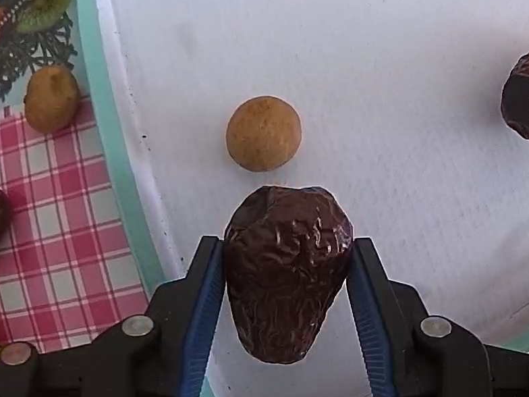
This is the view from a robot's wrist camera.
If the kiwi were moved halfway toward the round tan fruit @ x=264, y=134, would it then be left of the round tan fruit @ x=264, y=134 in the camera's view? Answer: Yes
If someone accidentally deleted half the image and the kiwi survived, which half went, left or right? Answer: Right
